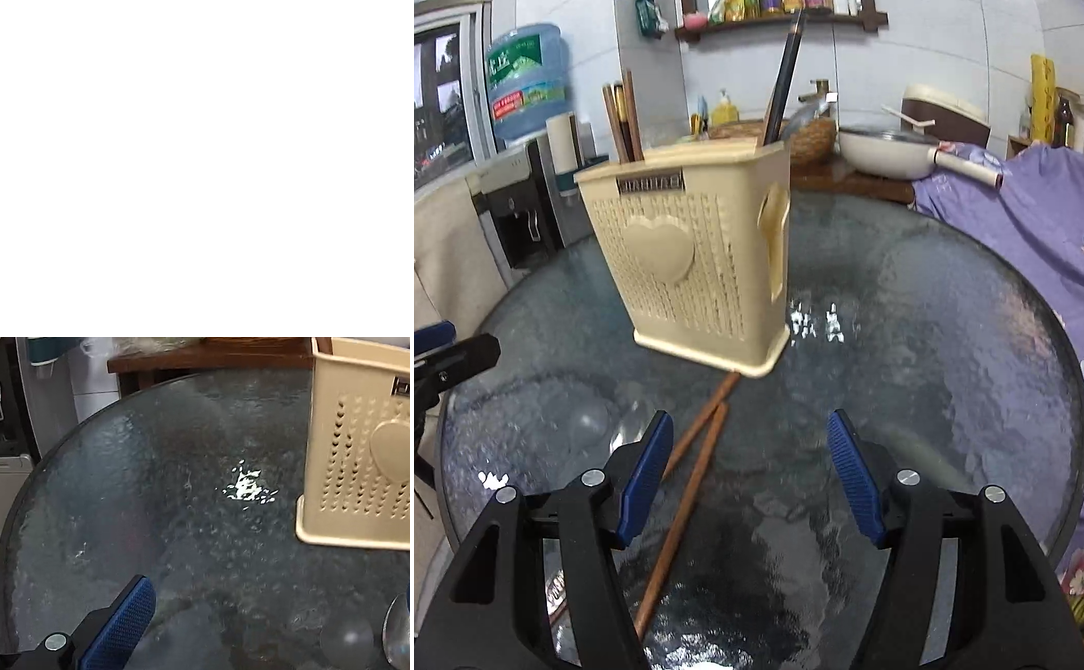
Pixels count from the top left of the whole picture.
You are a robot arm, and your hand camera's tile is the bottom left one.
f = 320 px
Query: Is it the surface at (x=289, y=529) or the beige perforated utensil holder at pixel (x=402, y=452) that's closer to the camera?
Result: The beige perforated utensil holder at pixel (x=402, y=452).
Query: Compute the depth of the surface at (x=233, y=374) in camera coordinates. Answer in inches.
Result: 23.9 inches.
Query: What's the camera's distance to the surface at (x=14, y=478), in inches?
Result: 31.2 inches.
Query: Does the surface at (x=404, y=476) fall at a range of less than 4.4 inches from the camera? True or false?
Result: False.
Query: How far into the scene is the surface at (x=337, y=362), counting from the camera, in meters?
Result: 0.153 meters.
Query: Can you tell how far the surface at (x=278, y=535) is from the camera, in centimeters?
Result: 26.6 centimeters.
